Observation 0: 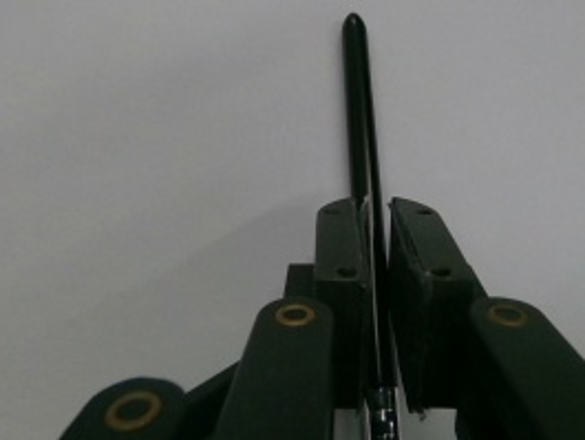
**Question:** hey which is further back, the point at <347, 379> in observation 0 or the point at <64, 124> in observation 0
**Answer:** The point at <64, 124> in observation 0 is further away.

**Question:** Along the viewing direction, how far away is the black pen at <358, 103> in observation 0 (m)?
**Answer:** 0.126 meters from the camera.

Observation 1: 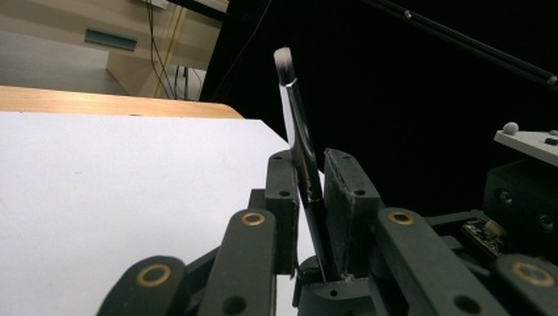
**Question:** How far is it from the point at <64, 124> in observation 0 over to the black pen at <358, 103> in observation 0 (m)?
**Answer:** Roughly 0.076 meters in a straight line.

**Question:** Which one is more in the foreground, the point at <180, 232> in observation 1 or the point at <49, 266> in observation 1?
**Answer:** That's the point at <49, 266> in observation 1.

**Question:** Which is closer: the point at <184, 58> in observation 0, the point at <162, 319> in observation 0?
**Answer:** The point at <162, 319> in observation 0 is the nearer one.

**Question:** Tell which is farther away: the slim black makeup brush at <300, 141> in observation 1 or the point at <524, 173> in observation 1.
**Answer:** It would be the point at <524, 173> in observation 1.

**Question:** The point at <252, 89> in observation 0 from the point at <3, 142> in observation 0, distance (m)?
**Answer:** Best guess: 0.064 meters.

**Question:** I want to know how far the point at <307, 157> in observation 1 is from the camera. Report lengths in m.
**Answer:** Close to 0.092 meters.

